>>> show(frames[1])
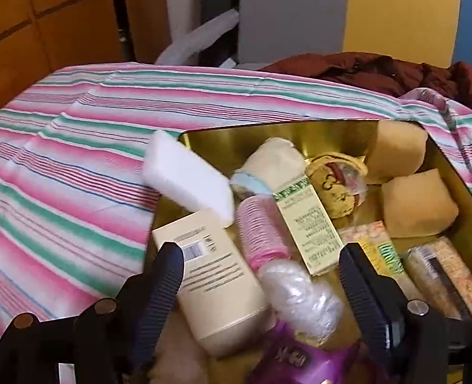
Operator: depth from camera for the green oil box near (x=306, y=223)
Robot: 214mm
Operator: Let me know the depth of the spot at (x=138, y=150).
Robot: 387mm
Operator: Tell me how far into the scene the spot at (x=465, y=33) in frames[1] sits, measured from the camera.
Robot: 645mm
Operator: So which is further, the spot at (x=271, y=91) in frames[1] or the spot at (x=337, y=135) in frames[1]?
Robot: the spot at (x=271, y=91) in frames[1]
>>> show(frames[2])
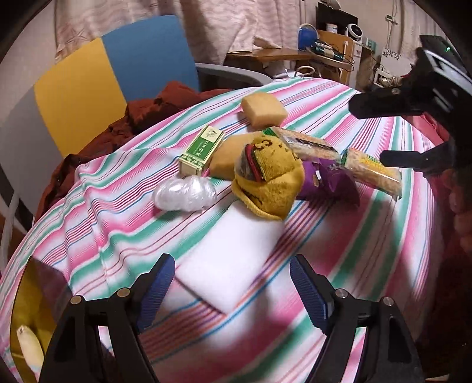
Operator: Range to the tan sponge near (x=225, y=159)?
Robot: 209mm
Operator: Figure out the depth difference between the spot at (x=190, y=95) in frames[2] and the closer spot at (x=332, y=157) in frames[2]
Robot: 132mm
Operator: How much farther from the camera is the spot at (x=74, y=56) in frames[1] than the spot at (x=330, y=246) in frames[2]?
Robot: 699mm
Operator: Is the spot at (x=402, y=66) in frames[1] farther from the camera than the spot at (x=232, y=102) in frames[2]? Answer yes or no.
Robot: yes
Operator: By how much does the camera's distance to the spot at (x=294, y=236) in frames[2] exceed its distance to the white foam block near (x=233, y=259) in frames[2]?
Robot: 25mm
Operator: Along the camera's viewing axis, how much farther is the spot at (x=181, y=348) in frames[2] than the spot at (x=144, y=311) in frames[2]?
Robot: 49mm
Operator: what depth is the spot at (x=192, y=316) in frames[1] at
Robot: 170mm
